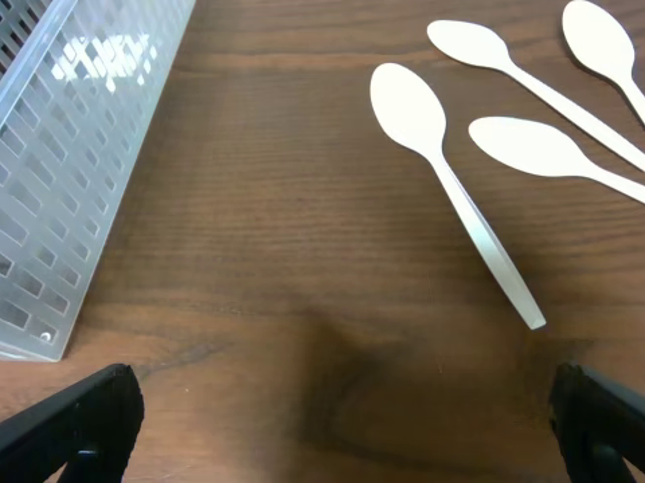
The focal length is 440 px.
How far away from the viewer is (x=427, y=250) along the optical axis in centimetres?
21.0

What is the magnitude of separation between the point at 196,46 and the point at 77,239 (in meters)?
0.172

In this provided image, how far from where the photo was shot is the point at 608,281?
19.2 cm

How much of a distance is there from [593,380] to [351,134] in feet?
0.648

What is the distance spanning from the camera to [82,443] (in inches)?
3.07

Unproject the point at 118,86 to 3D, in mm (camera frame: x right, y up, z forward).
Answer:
(-110, 84, 237)

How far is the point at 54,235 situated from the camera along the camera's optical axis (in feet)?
0.637

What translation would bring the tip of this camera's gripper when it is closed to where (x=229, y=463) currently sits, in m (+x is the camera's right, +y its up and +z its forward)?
(-0.040, -0.053, 0.078)

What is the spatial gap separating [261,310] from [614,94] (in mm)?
238

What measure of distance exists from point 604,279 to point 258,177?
0.587 ft

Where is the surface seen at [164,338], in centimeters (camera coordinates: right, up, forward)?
(-7.2, -4.5, 20.2)

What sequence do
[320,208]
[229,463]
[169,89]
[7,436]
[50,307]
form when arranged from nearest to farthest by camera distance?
[7,436]
[229,463]
[50,307]
[320,208]
[169,89]

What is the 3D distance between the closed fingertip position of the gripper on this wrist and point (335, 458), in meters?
0.090

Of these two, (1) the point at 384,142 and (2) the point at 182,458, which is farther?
(1) the point at 384,142

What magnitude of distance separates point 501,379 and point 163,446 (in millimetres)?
141

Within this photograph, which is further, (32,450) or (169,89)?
(169,89)

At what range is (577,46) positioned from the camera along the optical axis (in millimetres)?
272

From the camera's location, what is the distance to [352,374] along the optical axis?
184 millimetres

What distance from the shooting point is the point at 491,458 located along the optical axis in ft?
0.535

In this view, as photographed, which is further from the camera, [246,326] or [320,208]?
[320,208]

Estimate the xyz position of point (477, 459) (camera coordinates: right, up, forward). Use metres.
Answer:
(0.059, -0.083, 0.163)

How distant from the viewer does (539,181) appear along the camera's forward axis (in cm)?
22.3

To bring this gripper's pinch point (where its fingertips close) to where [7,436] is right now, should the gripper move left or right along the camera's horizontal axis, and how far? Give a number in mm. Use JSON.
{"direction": "left", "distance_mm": 48}

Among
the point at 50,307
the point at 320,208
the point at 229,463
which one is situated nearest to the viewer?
the point at 229,463

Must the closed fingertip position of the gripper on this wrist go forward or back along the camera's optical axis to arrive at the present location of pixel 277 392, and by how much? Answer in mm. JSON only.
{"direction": "forward", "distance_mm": 89}

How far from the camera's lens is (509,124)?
244 millimetres

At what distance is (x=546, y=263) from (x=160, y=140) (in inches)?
8.85
